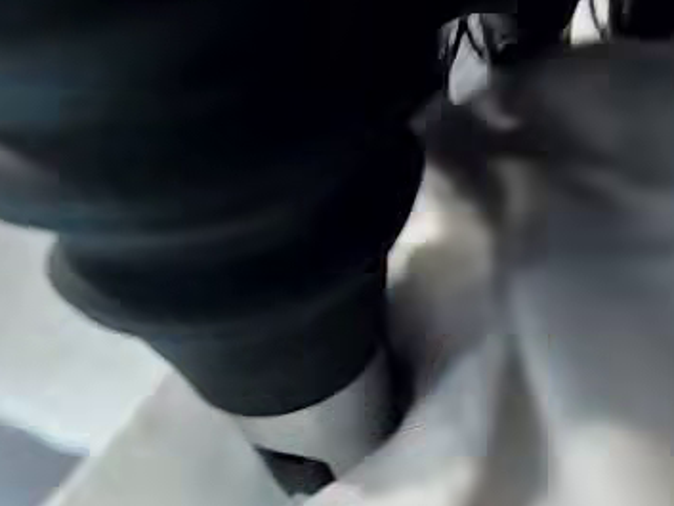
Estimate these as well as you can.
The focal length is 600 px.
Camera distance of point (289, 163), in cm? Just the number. 7.2
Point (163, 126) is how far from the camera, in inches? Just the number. 2.7
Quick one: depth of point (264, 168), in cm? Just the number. 7.2
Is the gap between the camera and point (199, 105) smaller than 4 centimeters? no
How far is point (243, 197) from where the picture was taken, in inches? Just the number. 2.9
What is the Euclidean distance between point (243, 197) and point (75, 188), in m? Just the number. 0.018
